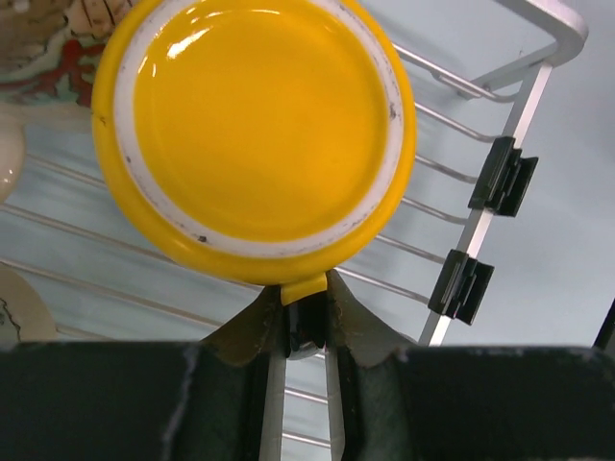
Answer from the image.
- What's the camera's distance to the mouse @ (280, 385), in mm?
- This image doesn't seem to have a mouse in it.
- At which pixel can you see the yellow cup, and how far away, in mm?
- (255, 125), 97 mm
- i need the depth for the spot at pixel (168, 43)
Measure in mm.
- 92 mm.
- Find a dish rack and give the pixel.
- (437, 245)
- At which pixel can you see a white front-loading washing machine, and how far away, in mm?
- I'd need a view that shows the white front-loading washing machine, and this one doesn't.
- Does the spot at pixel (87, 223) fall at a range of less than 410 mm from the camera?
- Yes.
